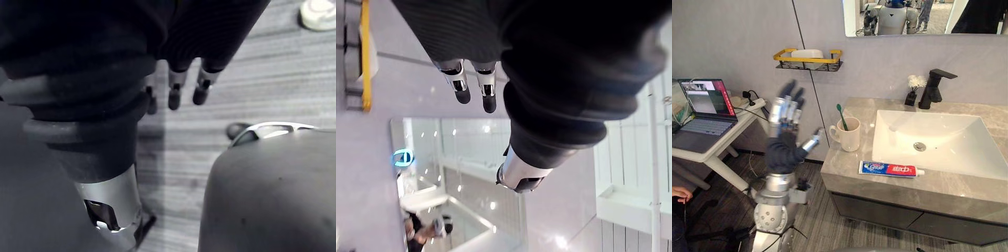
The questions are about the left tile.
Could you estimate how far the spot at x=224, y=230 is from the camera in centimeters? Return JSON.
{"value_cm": 5.9}
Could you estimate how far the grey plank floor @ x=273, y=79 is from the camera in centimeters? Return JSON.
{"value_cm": 50.1}
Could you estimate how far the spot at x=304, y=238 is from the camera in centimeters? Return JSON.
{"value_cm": 6.3}
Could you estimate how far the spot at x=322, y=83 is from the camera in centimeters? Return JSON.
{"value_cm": 46.2}
